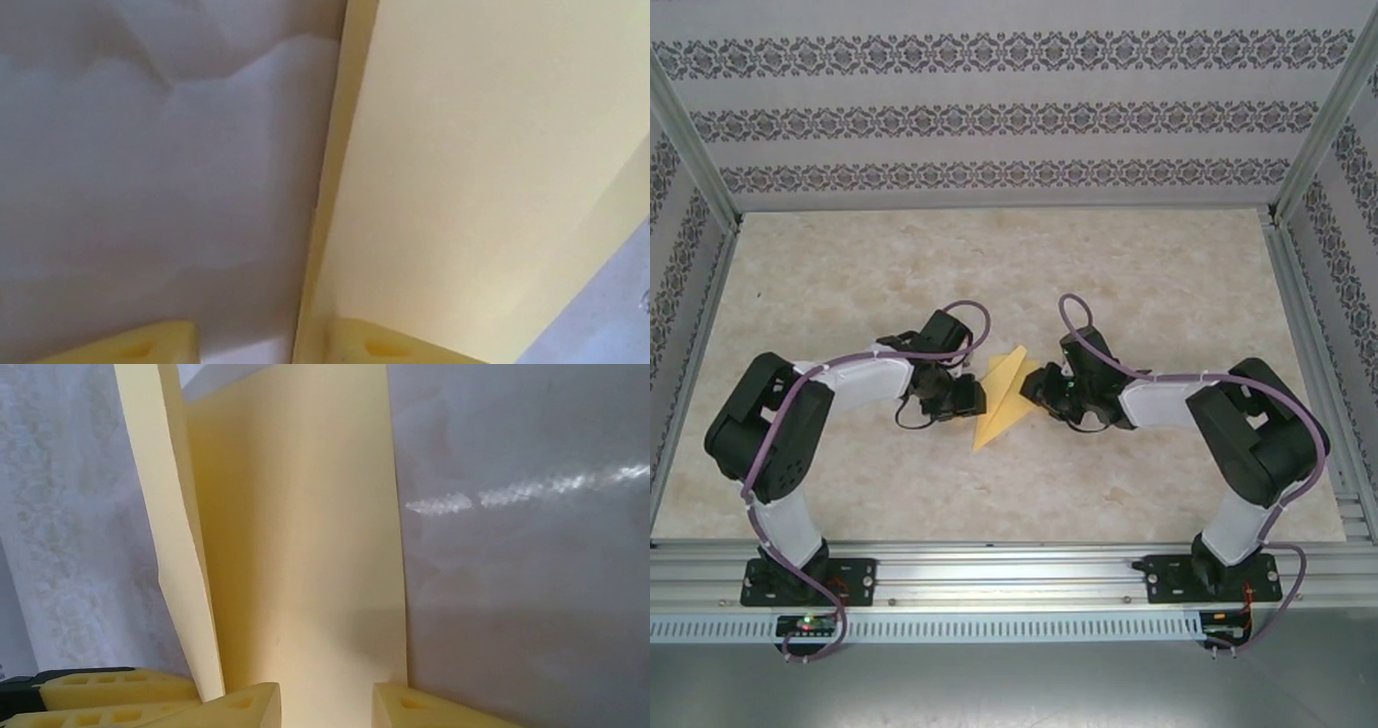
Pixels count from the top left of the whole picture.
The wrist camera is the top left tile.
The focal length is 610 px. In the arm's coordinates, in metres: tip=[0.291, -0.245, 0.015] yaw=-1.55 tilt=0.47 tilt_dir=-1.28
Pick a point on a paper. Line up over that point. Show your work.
Paper: at (514, 105)
Where the gripper would land: (251, 333)
Offset right in the image ≈ 0.048 m
Offset up in the image ≈ 0.033 m
Image right, in the arm's axes = (cos(yaw), sin(yaw)) = (cos(-1.55), sin(-1.55)) = (0.021, -1.000)
Image up, in the arm's axes = (-sin(yaw), cos(yaw)) = (1.000, 0.021)
Move = offset right × image right + offset up × image up = 0.048 × (0.021, -1.000) + 0.033 × (1.000, 0.021) = (0.034, -0.047) m
New position = tip + move = (0.291, -0.245) + (0.034, -0.047) = (0.325, -0.292) m
Distance to move = √(0.034² + (-0.047)²) = 0.058 m
Already lined up (within 0.02 m)? 0.058 ≥ 0.02, so no
